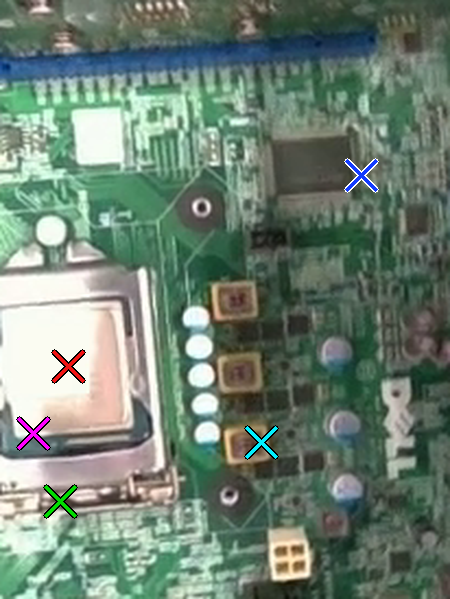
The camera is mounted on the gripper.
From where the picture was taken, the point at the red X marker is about 8.6 in away.
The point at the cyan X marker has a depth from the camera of 8.7 in.
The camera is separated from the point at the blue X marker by 8.9 in.
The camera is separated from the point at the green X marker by 8.7 in.
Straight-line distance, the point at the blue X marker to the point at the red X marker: 3.5 in.
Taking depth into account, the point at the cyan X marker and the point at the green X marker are 2.1 in apart.
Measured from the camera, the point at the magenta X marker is 8.7 in away.
